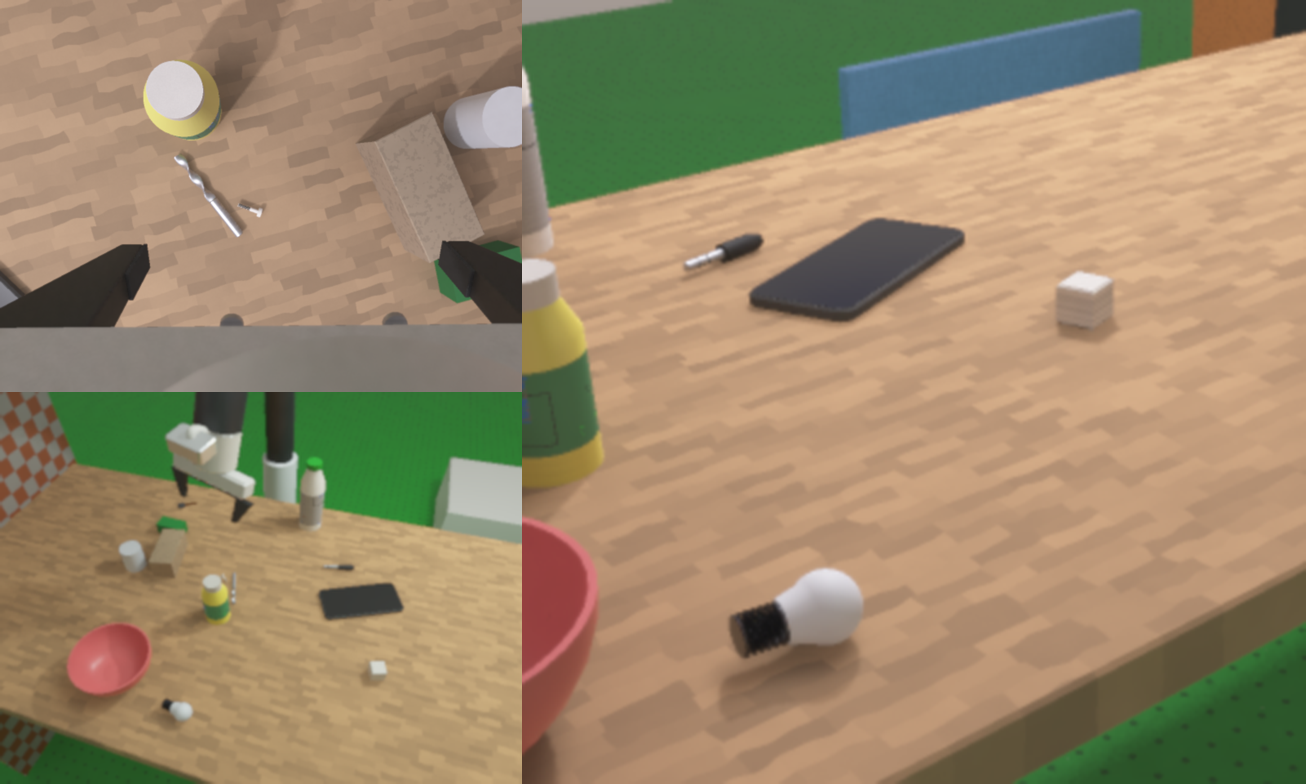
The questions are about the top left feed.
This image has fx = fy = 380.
TCP centering move for the cylinder at pixel (486,120) ... Right: 14.6 centimeters and up: 2.0 centimeters.
the bottle at pixel (183,99) lateral position vs fingertips ... Left: 5.3 centimeters.
fingertips to the bolt at pixel (251,209) ... 17.6 centimeters.
the drill bit at pixel (210,197) offset from gripper (L/R) ... Left: 5.1 centimeters.
side offset from the jaws to the box at pixel (420,185) ... Right: 10.3 centimeters.
